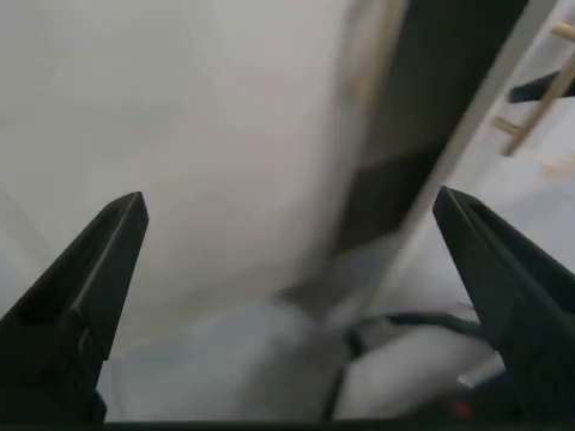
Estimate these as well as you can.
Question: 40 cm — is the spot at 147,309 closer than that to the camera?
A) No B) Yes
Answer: A)

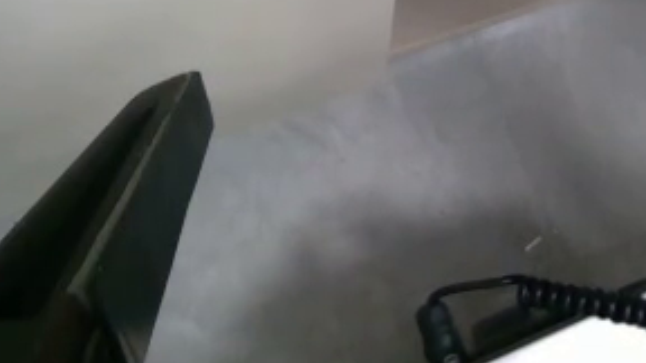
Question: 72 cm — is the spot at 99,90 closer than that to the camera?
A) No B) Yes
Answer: B)

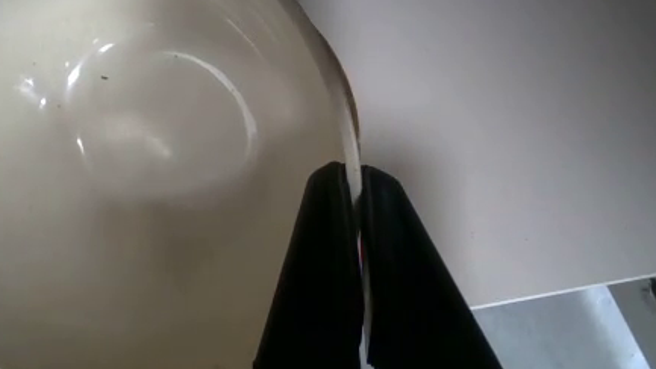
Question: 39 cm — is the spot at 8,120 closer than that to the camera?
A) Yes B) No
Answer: A)

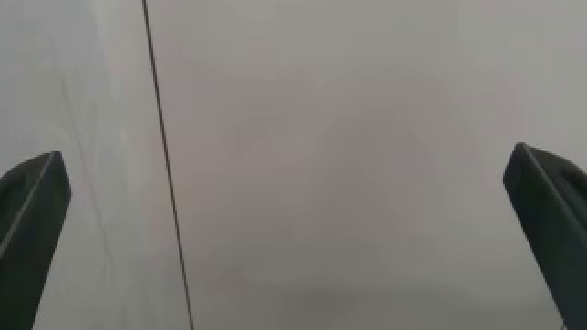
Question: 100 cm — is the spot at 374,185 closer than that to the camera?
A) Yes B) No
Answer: A)

